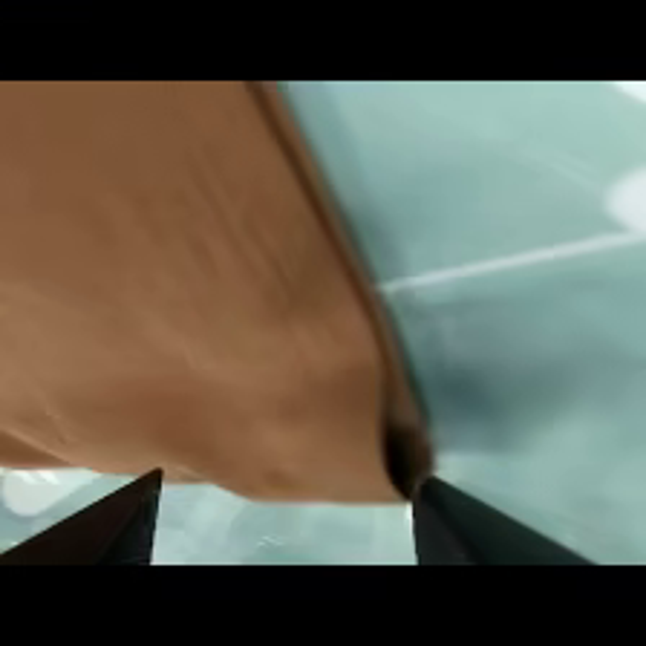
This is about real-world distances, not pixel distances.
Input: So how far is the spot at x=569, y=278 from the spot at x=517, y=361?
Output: 27 millimetres
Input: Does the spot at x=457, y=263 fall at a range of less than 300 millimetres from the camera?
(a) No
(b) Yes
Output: b
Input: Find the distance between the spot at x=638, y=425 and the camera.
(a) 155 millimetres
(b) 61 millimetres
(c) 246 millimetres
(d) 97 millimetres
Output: a
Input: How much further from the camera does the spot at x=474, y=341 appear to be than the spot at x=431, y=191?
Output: 22 millimetres
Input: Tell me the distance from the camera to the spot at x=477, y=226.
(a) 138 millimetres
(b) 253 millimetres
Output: a
